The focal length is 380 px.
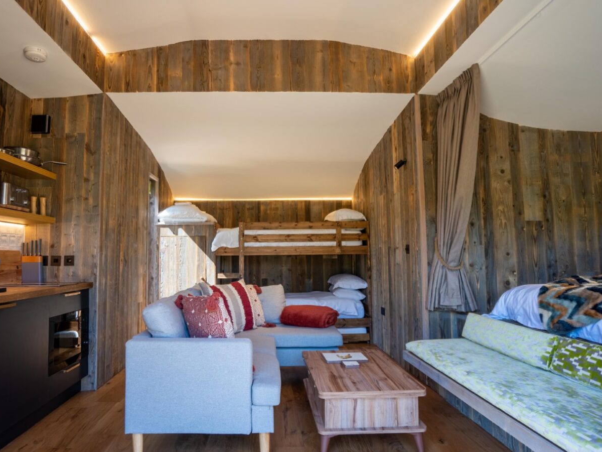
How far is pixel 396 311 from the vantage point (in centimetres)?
379

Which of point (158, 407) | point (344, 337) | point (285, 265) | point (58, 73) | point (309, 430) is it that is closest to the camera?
point (158, 407)

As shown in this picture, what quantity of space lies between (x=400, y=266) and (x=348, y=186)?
86.4 inches

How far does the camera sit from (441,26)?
9.54ft

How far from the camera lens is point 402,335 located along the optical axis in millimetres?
3613

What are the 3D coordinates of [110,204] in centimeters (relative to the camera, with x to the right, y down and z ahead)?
(-167, -19, 323)

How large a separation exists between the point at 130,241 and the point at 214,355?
7.44 feet

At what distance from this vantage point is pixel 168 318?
2064 millimetres

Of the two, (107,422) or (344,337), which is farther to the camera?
(344,337)

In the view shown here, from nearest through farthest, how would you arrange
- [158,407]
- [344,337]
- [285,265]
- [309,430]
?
[158,407]
[309,430]
[344,337]
[285,265]

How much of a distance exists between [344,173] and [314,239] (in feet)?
3.81

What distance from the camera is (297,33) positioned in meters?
3.22

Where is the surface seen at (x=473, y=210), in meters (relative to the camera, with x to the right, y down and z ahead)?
(1.38, -0.12, 3.19)

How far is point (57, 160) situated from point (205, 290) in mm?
1662

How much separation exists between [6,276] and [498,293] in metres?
3.80

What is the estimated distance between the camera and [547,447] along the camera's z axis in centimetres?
138

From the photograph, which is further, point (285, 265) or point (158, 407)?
point (285, 265)

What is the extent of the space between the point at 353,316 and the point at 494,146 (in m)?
2.33

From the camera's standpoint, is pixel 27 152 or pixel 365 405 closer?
pixel 365 405

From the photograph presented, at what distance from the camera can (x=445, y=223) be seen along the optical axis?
3046mm

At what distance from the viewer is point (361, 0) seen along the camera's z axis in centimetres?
275

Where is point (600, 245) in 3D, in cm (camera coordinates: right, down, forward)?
(254, 16, 344)

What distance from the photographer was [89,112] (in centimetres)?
309
